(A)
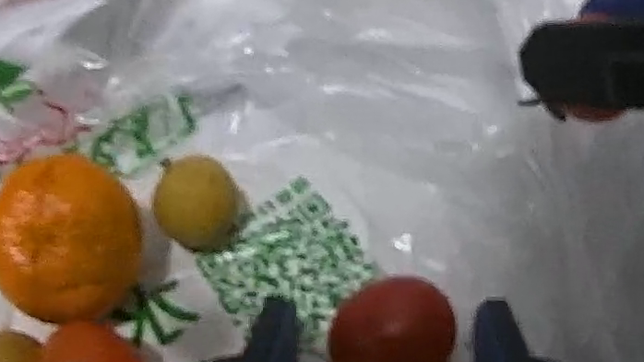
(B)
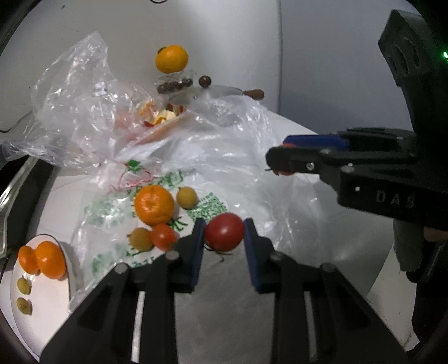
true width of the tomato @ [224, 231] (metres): 0.028
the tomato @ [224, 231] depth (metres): 0.103
